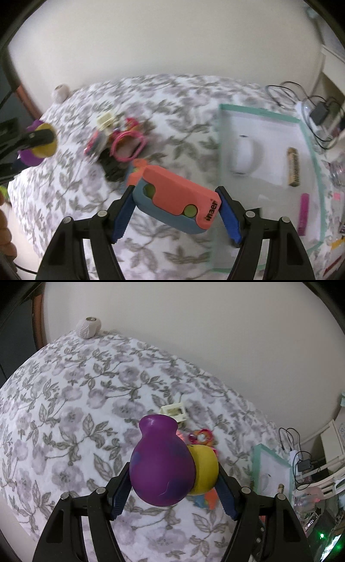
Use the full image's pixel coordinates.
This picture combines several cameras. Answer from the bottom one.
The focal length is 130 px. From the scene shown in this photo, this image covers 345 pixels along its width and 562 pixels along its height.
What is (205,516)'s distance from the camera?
8.62 inches

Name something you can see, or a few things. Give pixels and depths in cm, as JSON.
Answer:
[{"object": "flowered bedspread", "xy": [71, 411], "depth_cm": 23.2}]

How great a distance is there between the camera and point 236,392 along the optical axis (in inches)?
17.65

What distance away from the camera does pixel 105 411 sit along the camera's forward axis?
0.260 meters

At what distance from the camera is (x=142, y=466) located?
0.080 m

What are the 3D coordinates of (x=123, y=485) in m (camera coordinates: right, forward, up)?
(-0.033, 0.082, -0.038)

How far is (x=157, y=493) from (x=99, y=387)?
1.000ft

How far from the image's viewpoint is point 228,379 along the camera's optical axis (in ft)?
1.508

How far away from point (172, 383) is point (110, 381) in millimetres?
169

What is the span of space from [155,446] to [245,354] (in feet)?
1.556

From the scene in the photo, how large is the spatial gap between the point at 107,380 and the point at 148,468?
1.013 ft

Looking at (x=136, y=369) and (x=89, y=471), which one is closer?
(x=89, y=471)

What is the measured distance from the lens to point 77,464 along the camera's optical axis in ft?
0.634

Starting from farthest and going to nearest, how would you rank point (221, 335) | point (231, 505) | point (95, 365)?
point (221, 335)
point (95, 365)
point (231, 505)

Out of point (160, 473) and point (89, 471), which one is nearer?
point (160, 473)

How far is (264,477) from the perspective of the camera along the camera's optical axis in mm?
303

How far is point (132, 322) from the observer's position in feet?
1.308

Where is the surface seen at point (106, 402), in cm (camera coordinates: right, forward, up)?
(-14.8, 27.0, 6.2)
